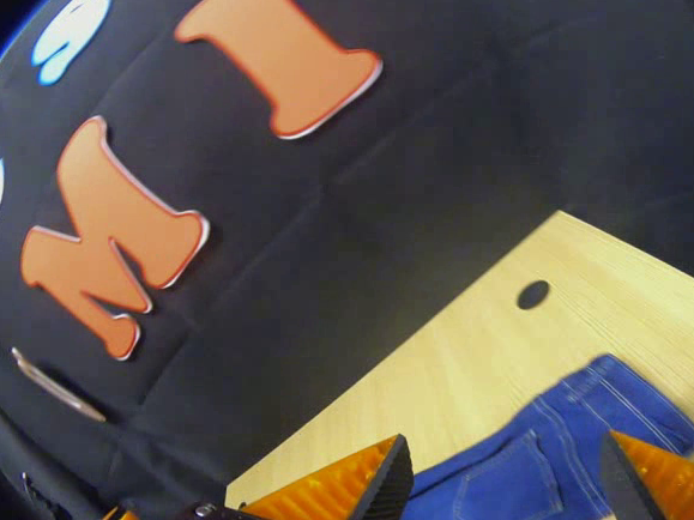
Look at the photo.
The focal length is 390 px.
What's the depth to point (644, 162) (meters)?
around 0.322 m

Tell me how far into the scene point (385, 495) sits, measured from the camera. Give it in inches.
around 3.9 in

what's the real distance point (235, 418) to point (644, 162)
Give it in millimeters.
around 707 mm

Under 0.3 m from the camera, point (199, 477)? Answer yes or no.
no

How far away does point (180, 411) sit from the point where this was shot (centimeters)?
around 55.7 cm

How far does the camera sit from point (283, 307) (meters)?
around 0.484 m

